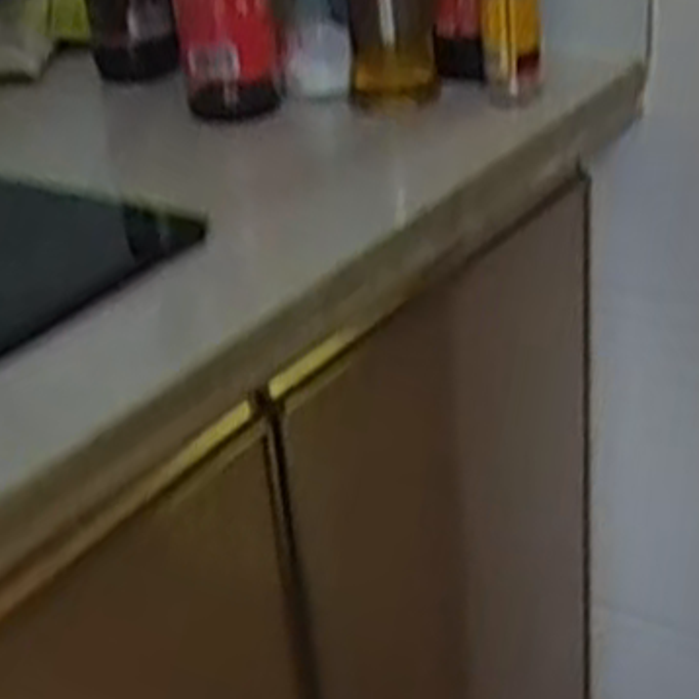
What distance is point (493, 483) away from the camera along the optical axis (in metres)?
1.147

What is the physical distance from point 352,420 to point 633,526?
0.290 meters

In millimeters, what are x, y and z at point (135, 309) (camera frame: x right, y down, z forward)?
(-108, -20, 737)

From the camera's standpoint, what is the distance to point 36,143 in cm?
99.2

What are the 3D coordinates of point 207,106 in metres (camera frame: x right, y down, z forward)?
(-0.089, -0.152, 0.926)

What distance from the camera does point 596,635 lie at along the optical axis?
1263mm

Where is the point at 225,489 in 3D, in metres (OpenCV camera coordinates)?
(-0.066, 0.074, 0.766)

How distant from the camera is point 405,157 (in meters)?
0.914

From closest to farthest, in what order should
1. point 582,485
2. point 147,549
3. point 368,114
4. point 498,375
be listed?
point 147,549, point 368,114, point 498,375, point 582,485

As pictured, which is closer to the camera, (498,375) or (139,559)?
(139,559)

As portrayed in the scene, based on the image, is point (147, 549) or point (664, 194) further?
point (664, 194)

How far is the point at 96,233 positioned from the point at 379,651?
1.882ft

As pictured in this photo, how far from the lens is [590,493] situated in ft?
3.891

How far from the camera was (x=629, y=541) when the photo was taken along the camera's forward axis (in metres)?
1.219

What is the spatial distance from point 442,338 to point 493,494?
0.187 m

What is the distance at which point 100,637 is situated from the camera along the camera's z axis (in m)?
0.830

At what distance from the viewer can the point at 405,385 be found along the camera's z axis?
105.4 cm

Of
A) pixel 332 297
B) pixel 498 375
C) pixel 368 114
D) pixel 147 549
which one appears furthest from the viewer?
pixel 498 375

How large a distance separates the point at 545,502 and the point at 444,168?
0.372 meters

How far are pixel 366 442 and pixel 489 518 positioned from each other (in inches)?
5.74

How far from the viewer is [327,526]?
1.139 m

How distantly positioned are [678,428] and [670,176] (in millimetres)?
248

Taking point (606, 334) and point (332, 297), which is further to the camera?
point (606, 334)
